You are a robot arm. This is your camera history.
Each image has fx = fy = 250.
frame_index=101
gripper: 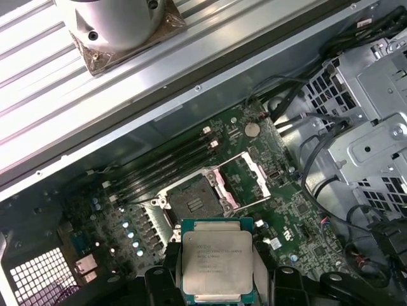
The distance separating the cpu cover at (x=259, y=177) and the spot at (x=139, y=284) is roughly 20.5 centimetres.
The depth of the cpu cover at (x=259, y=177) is 28.8 centimetres.
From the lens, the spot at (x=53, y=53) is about 38.0 centimetres away.
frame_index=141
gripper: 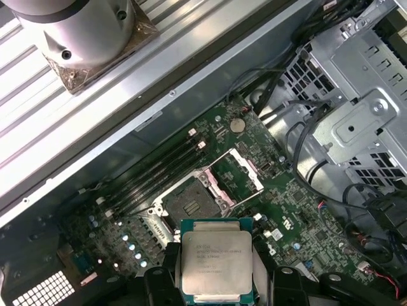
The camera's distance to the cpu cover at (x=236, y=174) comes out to 33.5 centimetres.
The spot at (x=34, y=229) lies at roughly 25.8 centimetres from the camera.
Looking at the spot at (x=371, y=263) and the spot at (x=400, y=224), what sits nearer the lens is the spot at (x=400, y=224).
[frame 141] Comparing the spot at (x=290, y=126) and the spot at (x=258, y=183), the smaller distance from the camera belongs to the spot at (x=258, y=183).
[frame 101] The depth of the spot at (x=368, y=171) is 25.2 centimetres.
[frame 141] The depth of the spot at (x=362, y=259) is 32.4 centimetres.
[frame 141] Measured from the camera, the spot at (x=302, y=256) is 32.6 centimetres away.
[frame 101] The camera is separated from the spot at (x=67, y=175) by 26.3 centimetres.
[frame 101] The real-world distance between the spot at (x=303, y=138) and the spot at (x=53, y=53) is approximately 39.2 centimetres.
